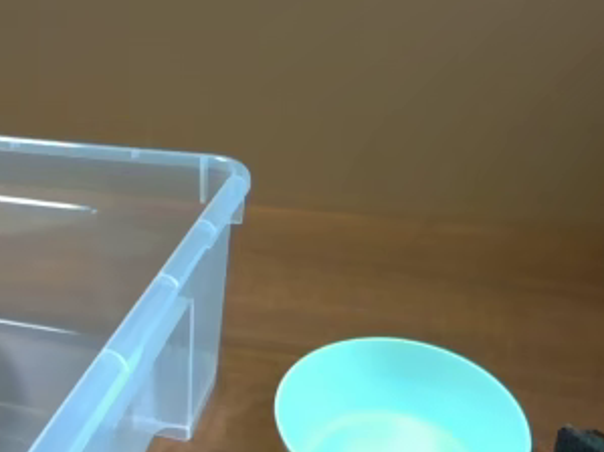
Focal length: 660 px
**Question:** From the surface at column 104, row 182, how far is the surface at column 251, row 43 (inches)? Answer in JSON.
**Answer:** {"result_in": 9.7}

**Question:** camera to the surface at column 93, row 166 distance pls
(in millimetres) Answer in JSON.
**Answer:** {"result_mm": 379}

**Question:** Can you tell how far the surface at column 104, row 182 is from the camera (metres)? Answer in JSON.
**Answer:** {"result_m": 0.382}

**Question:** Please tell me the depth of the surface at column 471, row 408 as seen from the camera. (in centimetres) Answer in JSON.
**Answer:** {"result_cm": 35.1}

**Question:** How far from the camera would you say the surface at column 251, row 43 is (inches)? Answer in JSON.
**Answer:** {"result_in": 22.7}

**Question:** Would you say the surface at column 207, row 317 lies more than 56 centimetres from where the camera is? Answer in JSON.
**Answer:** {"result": false}

